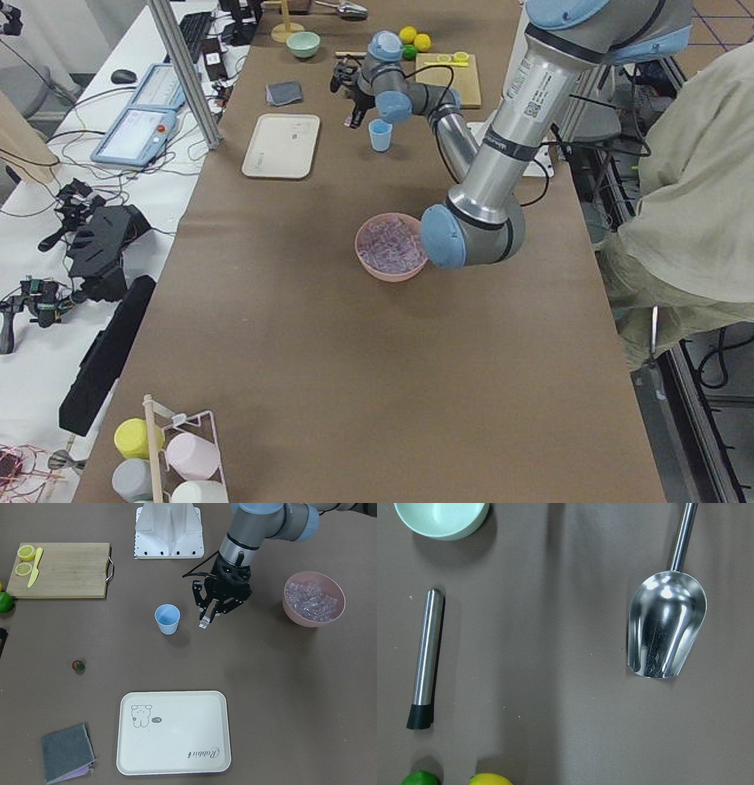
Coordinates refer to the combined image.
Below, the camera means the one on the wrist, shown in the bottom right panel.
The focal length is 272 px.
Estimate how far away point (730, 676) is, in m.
0.38
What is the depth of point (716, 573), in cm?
38.9
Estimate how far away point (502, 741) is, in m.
0.40
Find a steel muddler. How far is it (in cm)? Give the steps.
Location: (424, 659)
Opposite edges: (418, 729), (440, 591)
Apparent size = sqrt((440 - 418)^2 + (729 - 591)^2) = 140 px
Actual size ≈ 20.4 cm
Distance from the camera = focal length * actual size / apparent size = 272 * 20.4 / 140 = 39.6 cm
